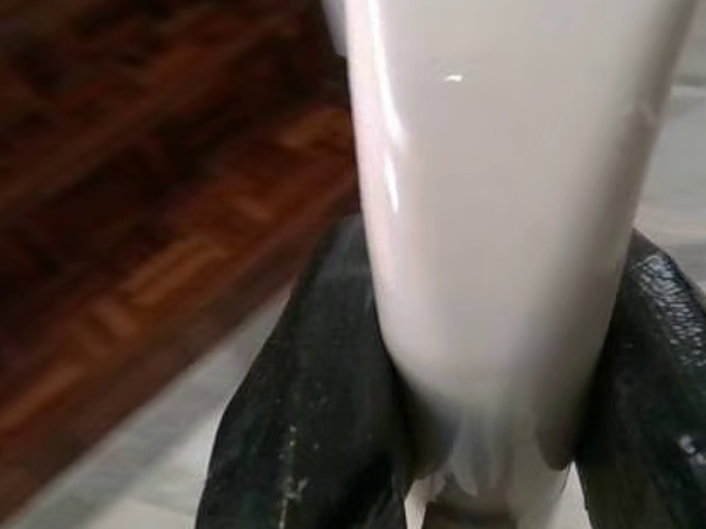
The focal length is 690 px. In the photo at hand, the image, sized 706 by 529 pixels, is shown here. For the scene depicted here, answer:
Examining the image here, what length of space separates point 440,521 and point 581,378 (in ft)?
0.08

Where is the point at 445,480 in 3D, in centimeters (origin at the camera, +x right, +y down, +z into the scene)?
(1.0, 2.2, 7.0)

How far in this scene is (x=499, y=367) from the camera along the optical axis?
0.06 meters

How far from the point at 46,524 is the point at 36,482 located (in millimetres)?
73

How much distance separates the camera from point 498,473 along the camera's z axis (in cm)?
6.9

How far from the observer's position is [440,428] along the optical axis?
0.215 feet

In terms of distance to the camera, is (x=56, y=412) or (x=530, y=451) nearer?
(x=530, y=451)

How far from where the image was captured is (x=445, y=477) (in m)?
0.07

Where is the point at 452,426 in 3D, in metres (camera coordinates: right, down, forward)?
(0.009, 0.015, 0.065)

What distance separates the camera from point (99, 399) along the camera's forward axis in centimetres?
91.4

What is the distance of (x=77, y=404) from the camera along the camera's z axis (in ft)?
2.96

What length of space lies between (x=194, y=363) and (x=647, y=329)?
96.4 centimetres

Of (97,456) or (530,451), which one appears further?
(97,456)

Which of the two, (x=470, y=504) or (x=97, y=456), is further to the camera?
(x=97, y=456)

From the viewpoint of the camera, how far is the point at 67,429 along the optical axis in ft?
2.97

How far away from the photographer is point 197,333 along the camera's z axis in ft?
3.18

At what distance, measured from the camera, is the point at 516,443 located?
0.07 m

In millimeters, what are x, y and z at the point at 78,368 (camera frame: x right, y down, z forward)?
(-358, 137, 931)

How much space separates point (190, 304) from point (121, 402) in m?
0.16

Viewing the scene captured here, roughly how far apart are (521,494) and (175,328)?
0.91 meters
